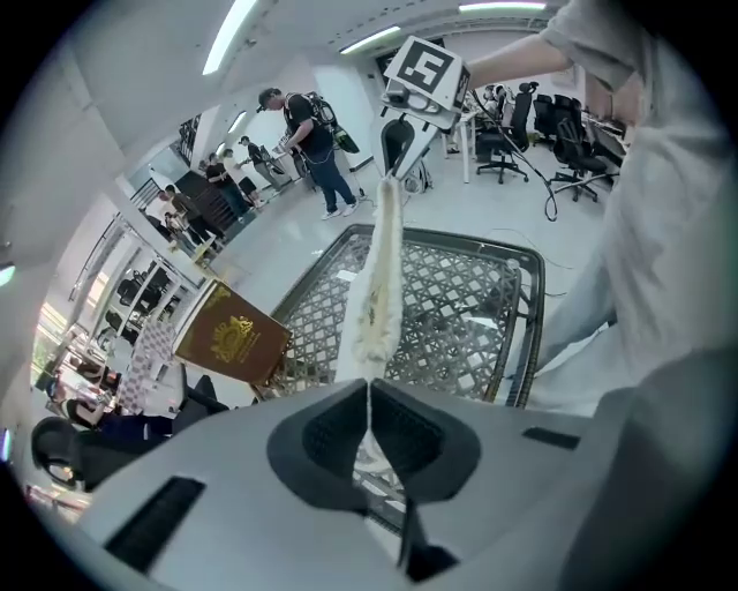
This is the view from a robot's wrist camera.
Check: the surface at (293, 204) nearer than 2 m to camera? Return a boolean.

False

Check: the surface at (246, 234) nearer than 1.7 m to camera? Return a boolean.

False

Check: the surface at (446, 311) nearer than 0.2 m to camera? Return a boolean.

False

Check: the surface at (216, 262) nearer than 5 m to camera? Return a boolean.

True

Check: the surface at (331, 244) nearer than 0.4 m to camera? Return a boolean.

False

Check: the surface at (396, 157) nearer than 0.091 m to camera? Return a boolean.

False

